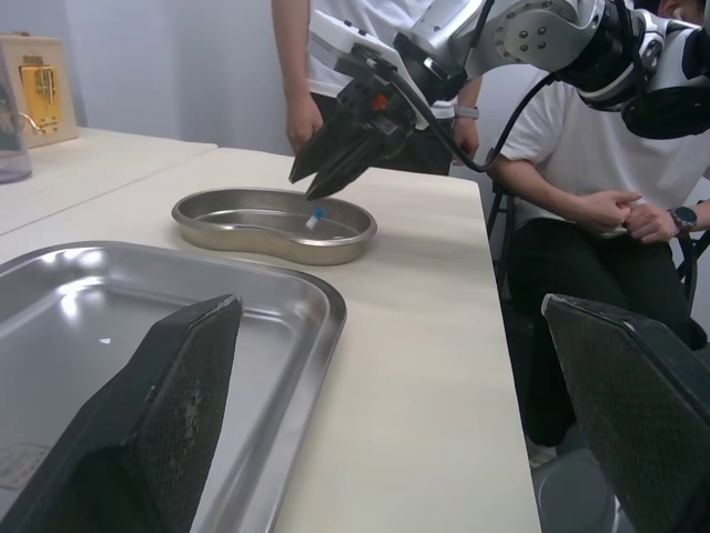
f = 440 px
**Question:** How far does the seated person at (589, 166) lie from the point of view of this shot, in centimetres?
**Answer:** Approximately 94.0 cm.

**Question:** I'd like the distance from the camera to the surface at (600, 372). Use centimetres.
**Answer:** It's roughly 7.9 cm from the lens.

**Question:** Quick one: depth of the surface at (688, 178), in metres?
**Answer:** 0.924 m, roughly.

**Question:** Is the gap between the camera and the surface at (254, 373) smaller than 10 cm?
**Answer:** no

